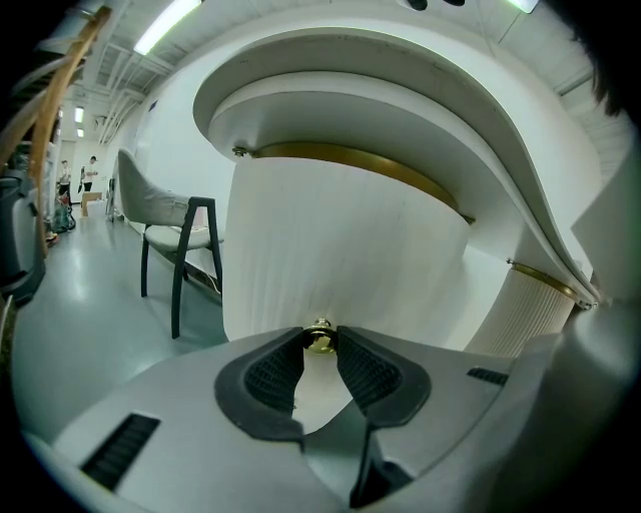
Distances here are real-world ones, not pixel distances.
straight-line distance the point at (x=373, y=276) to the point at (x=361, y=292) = 1.6 cm
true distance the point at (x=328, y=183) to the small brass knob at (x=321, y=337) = 11.4 cm
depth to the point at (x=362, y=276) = 11.2 cm
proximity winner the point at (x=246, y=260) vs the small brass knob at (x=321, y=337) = the small brass knob at (x=321, y=337)
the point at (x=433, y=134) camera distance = 7.5 cm
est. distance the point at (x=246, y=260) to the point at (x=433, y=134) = 17.8 cm
